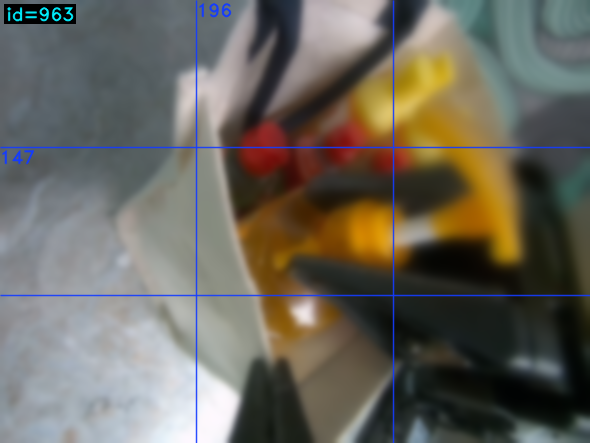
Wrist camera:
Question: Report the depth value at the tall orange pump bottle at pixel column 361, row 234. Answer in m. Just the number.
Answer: 0.113

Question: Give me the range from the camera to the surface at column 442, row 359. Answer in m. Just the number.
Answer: 0.113

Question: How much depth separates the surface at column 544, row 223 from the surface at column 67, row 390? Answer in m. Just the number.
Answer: 0.091

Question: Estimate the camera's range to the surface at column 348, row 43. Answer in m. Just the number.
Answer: 0.228

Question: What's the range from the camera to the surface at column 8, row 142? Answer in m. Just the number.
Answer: 0.223

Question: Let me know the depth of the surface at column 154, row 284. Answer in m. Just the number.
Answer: 0.269

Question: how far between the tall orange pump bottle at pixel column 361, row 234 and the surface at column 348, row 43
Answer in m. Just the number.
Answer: 0.192

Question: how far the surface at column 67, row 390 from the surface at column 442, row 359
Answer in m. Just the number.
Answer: 0.315

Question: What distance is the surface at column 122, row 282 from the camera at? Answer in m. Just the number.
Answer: 0.257

